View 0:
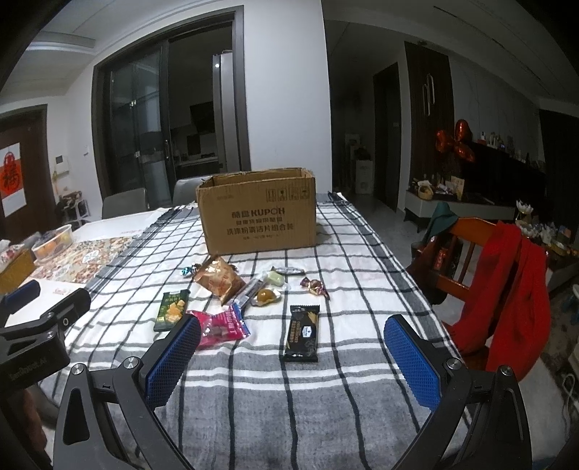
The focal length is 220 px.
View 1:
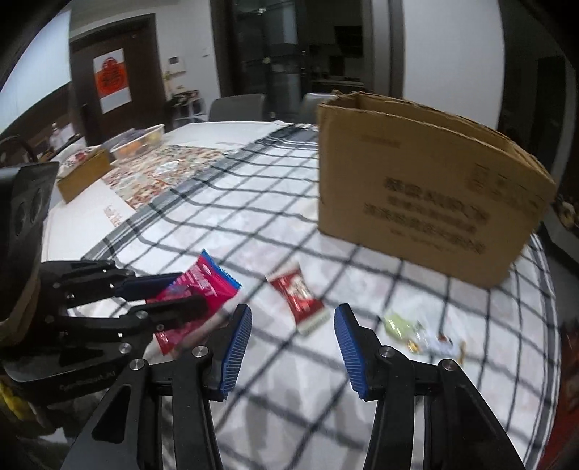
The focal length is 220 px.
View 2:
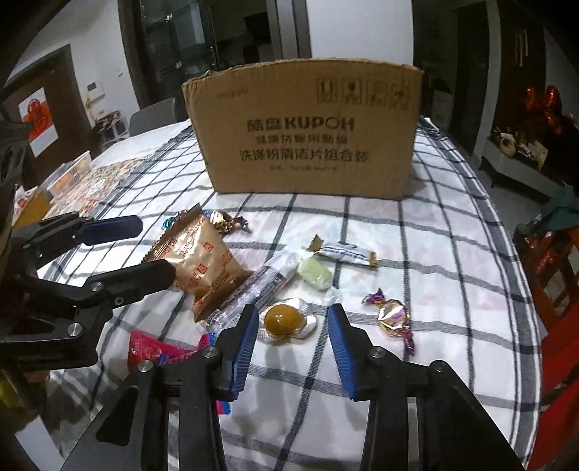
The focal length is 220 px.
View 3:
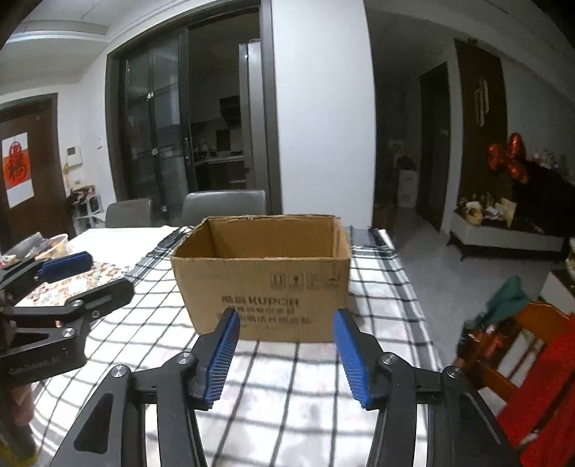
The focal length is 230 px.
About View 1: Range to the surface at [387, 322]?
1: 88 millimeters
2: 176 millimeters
2
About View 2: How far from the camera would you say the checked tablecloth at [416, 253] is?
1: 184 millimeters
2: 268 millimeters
1
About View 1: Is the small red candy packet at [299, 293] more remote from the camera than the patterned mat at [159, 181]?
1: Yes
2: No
2
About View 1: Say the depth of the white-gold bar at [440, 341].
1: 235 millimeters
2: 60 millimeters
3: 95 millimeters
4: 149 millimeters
4
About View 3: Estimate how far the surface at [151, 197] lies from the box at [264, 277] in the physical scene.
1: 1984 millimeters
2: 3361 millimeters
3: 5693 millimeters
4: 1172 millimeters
1
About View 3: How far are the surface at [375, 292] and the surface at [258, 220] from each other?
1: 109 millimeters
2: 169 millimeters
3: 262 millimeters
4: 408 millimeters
3
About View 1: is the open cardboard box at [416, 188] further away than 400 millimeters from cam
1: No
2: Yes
1
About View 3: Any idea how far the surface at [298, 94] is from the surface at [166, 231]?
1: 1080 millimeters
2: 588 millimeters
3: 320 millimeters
1
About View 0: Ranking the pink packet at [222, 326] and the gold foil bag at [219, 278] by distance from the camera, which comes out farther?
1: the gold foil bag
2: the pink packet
1
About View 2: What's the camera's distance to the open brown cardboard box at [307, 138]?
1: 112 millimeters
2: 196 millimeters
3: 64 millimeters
2
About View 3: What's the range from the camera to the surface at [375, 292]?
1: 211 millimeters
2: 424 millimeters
2
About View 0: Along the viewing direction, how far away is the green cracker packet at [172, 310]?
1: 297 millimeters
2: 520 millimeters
1
